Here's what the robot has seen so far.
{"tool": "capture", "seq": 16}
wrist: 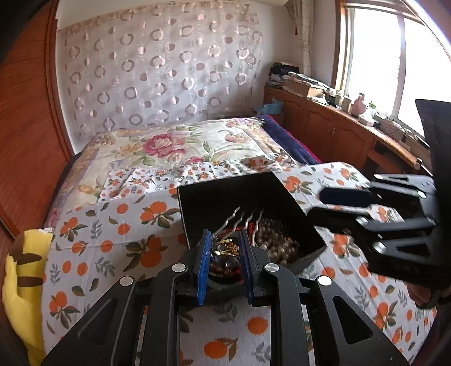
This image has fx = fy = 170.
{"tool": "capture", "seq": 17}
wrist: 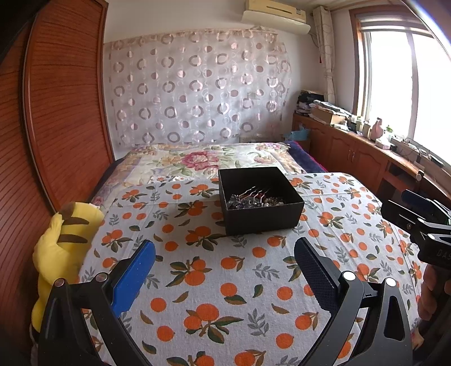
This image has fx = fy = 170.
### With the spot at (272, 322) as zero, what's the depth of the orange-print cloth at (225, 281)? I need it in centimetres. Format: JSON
{"answer_cm": 5}

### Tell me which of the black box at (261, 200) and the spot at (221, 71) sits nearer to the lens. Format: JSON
{"answer": "black box at (261, 200)"}

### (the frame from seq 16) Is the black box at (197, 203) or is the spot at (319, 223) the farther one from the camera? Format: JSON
{"answer": "black box at (197, 203)"}

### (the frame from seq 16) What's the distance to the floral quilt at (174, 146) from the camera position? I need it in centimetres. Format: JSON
{"answer_cm": 96}

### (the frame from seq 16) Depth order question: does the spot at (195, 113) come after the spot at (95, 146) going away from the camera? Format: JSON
{"answer": true}

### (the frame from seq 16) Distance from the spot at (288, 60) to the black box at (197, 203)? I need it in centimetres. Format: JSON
{"answer_cm": 239}

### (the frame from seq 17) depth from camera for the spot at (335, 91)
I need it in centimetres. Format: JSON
{"answer_cm": 160}

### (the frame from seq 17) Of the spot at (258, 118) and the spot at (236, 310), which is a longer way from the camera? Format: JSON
{"answer": "spot at (258, 118)"}

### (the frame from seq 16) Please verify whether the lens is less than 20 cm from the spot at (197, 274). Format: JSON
{"answer": true}

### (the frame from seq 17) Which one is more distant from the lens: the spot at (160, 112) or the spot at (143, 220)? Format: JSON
{"answer": "spot at (160, 112)"}

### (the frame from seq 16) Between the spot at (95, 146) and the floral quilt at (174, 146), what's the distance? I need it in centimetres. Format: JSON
{"answer_cm": 58}

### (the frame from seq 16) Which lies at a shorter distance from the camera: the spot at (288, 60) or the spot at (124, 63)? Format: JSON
{"answer": "spot at (124, 63)"}

